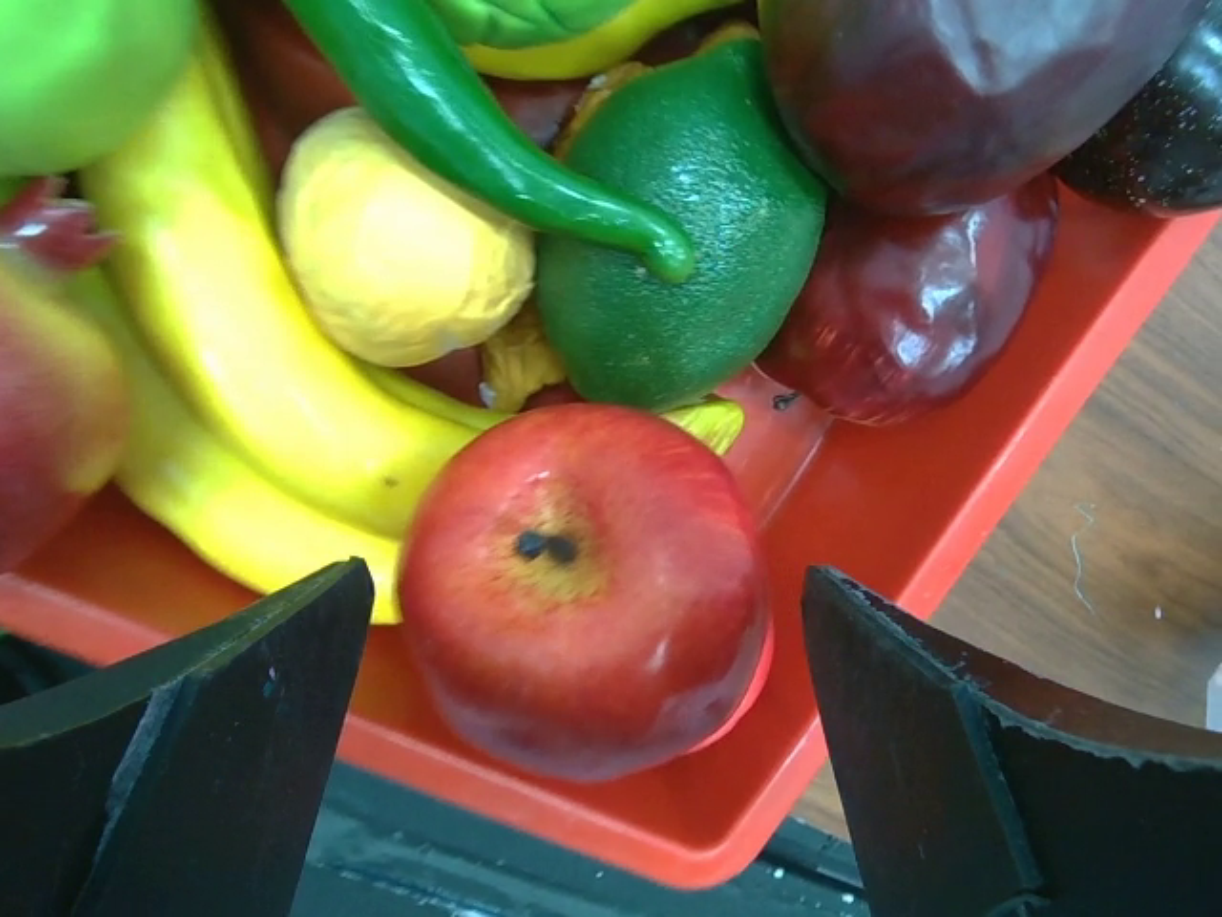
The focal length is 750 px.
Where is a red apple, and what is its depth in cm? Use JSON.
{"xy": [587, 629], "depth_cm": 13.4}
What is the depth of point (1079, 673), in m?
0.33
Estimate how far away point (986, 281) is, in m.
0.18
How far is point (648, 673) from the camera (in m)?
0.13
